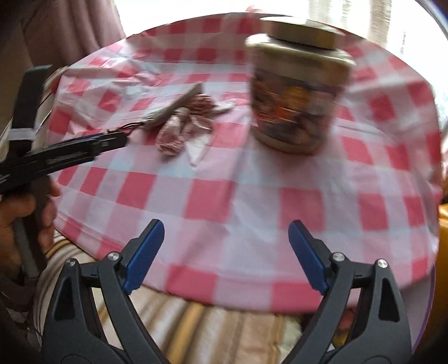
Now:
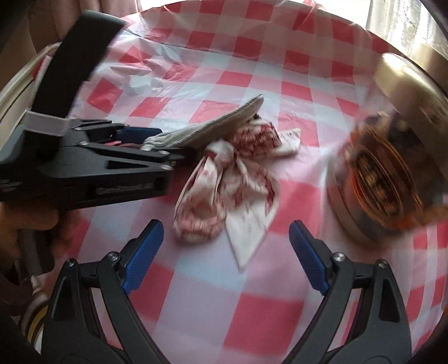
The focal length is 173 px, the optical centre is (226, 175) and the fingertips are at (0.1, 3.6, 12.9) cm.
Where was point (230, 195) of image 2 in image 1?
[187, 132]
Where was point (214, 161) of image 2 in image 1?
[177, 115]
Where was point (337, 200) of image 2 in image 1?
[256, 129]
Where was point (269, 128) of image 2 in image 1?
[207, 97]
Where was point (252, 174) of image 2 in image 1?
[199, 121]
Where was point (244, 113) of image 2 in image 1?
[193, 92]
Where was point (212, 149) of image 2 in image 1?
[175, 111]
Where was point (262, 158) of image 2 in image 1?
[206, 114]
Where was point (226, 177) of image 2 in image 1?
[186, 125]
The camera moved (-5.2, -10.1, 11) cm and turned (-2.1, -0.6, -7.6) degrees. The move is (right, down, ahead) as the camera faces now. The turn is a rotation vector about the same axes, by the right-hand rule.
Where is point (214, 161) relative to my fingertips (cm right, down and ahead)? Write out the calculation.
Match in image 1: (177, 115)
Lens distortion: too large to triangulate
Depth ≈ 14.0 cm
Right of the camera = (x - centre x) · depth / focal length = (214 - 226) · 14.0 / 173 = -1.0 cm
Down from the camera = (y - centre y) · depth / focal length = (161 - 175) · 14.0 / 173 = -1.1 cm
Offset = (right, down, depth) - fingertips = (-1.0, -1.1, 14.0) - (0.1, 3.6, 12.9) = (-1.1, -4.7, 1.1) cm
Would the fingertips close on that exact spot? no
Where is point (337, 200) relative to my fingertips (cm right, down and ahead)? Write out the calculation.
Match in image 1: (256, 129)
Lens distortion: too large to triangulate
Depth ≈ 13.5 cm
Right of the camera ≈ 10.2 cm
Down from the camera ≈ 2.3 cm
Offset = (right, down, depth) - fingertips = (10.2, 2.3, 13.5) - (0.1, 3.6, 12.9) = (10.1, -1.3, 0.6) cm
Would the fingertips close on that exact spot? no
